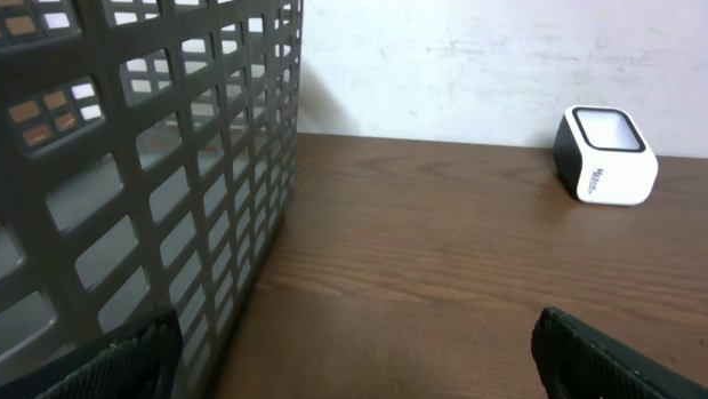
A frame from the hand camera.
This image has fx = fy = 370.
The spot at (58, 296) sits 10.1 cm from the camera.
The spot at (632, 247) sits 38.4 cm from the camera.
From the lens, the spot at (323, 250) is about 37.3 cm away.
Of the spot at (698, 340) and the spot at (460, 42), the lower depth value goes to the spot at (698, 340).
